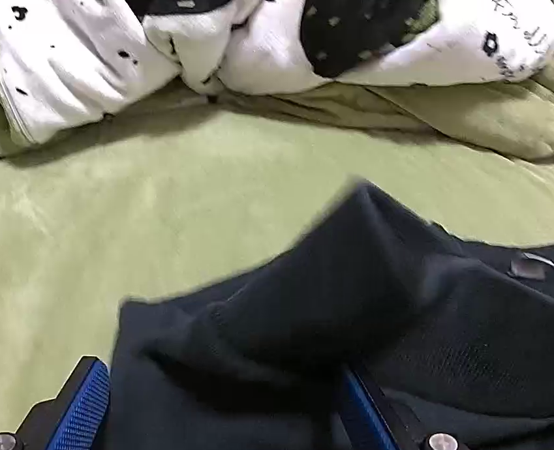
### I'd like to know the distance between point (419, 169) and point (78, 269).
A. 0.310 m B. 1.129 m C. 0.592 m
A

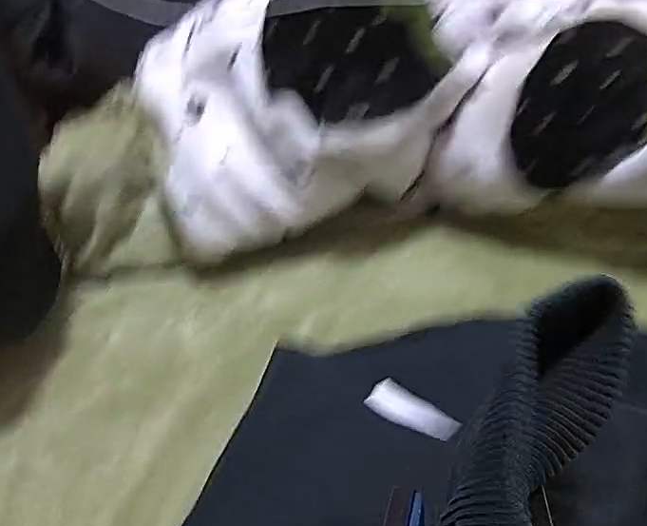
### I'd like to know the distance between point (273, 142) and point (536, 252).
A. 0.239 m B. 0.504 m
A

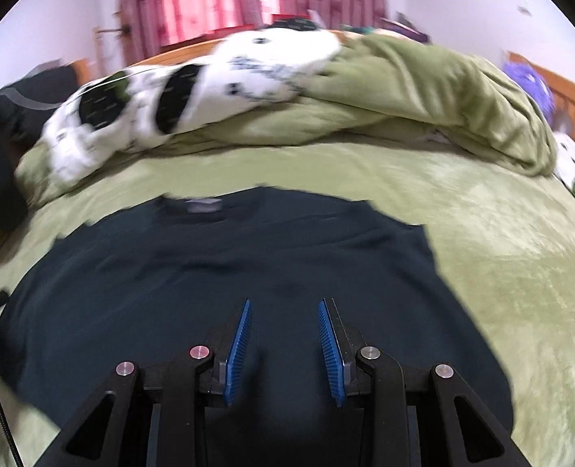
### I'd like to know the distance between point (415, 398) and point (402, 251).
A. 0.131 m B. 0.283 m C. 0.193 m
C

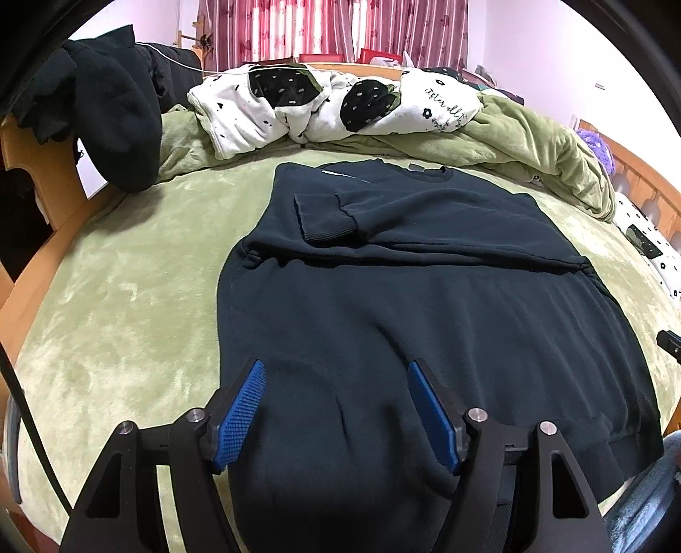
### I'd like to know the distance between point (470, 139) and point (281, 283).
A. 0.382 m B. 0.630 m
B

